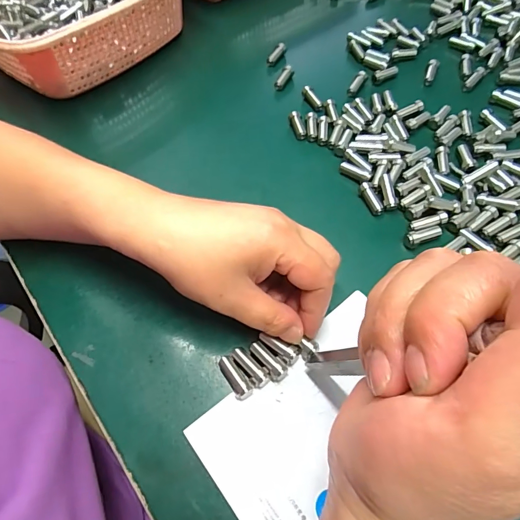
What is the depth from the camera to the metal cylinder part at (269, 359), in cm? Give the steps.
Edges: (251, 344), (284, 377)
Actual size across the line of sight: about 2.9 cm
Apparent size = sqrt((284 - 251)^2 + (377 - 344)^2) = 47 px
Focal length: about 390 px
Distance = focal length * actual size / apparent size = 390 * 2.9 / 47 = 24.1 cm
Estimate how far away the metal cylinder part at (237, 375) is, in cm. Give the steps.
Edges: (223, 356), (247, 397)
Actual size across the line of sight: about 2.9 cm
Apparent size = sqrt((247 - 223)^2 + (397 - 356)^2) = 48 px
Distance = focal length * actual size / apparent size = 390 * 2.9 / 48 = 23.6 cm
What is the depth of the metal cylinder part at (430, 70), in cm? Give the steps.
Edges: (435, 59), (426, 86)
Actual size across the line of sight: about 2.7 cm
Apparent size = sqrt((435 - 426)^2 + (86 - 59)^2) = 28 px
Distance = focal length * actual size / apparent size = 390 * 2.7 / 28 = 37.6 cm
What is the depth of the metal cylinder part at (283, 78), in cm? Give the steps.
Edges: (291, 65), (277, 90)
Actual size across the line of sight: about 2.8 cm
Apparent size = sqrt((291 - 277)^2 + (90 - 65)^2) = 29 px
Distance = focal length * actual size / apparent size = 390 * 2.8 / 29 = 37.7 cm
